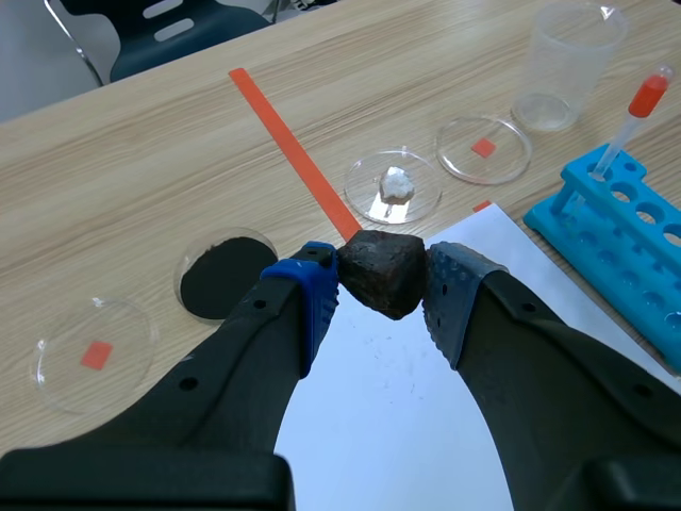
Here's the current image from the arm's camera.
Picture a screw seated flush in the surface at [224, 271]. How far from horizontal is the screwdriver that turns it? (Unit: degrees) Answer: Roughly 89 deg
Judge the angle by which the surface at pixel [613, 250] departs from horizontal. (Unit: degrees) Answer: Roughly 14 deg
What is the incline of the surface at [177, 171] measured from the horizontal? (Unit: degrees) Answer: Roughly 0 deg
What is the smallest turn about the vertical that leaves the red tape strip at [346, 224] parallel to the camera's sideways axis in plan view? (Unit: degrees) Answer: Roughly 61 deg
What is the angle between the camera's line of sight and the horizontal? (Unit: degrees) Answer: Roughly 58 deg
